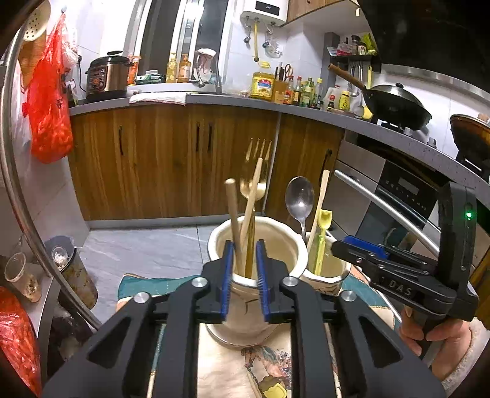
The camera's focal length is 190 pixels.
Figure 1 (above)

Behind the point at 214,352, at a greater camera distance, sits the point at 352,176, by thirty-six centimetres.
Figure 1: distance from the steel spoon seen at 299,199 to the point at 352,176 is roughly forty-five centimetres
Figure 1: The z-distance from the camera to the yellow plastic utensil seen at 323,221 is twenty-two centimetres.
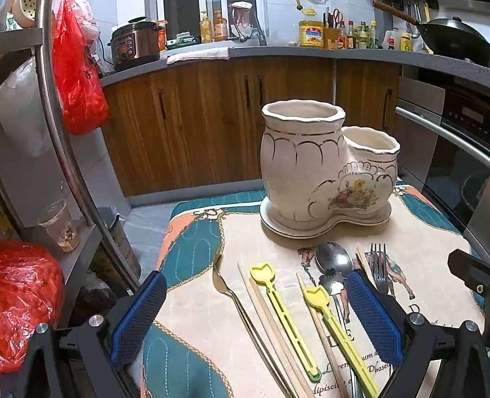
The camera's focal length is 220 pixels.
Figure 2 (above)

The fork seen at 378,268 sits twenty-two centimetres from the camera.
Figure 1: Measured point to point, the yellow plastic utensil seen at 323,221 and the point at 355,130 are forty-two centimetres apart.
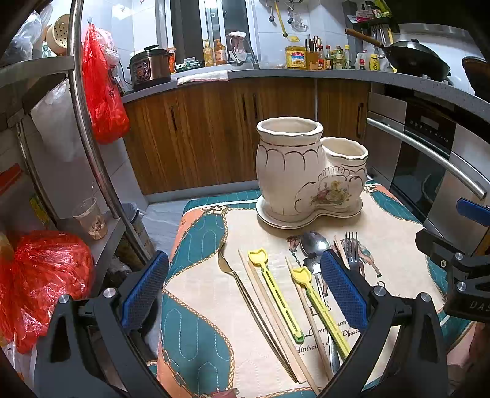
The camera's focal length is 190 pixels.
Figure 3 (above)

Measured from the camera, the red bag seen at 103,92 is fifty-seven centimetres away.
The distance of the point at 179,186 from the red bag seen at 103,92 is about seventy-eight centimetres.
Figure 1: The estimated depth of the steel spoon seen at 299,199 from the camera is twenty-one centimetres.
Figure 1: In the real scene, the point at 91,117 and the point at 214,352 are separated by one hundred five centimetres, point to point.
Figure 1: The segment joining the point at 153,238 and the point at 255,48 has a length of one hundred fifty-seven centimetres.
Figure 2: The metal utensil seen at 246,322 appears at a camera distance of eighteen centimetres.
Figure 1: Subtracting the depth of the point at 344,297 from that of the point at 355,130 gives forty-one centimetres.
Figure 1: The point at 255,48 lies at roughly one hundred fourteen centimetres from the camera.
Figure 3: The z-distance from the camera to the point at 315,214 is twenty-seven centimetres.
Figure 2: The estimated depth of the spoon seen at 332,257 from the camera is twenty-two centimetres.
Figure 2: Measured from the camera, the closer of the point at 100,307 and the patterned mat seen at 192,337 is the patterned mat seen at 192,337.
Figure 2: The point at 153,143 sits one hundred five centimetres from the camera.
